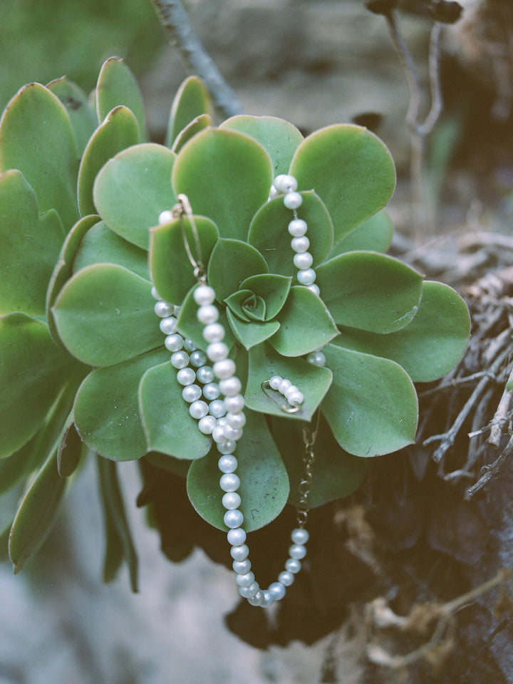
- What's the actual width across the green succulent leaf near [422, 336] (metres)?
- Close to 0.030 m.
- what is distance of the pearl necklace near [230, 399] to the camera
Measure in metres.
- About 0.245 m from the camera.
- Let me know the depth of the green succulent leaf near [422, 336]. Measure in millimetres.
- 268 mm from the camera.
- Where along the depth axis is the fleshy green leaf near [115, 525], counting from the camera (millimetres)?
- 319 mm or so.
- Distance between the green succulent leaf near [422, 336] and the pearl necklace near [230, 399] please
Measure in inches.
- I'd say 2.6 in.
